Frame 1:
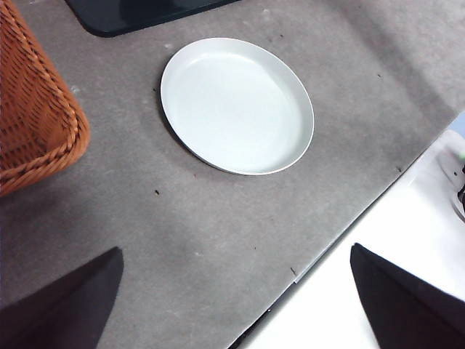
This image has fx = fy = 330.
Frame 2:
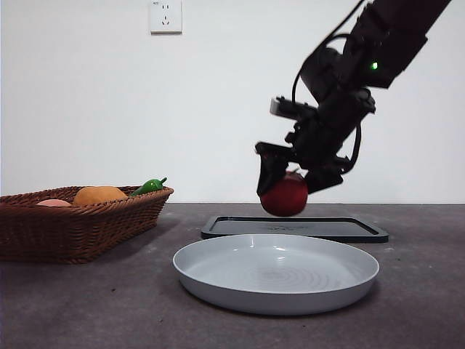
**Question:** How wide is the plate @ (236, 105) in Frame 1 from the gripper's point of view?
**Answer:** 18.8 cm

